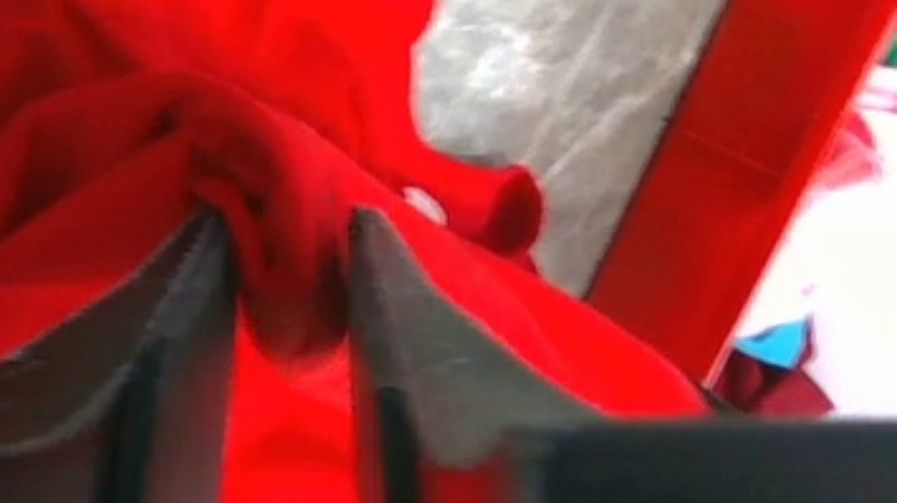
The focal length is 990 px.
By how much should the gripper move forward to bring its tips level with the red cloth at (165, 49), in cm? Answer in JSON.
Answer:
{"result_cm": 4.5}
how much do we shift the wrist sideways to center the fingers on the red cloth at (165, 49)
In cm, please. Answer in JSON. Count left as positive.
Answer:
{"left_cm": 2.6}
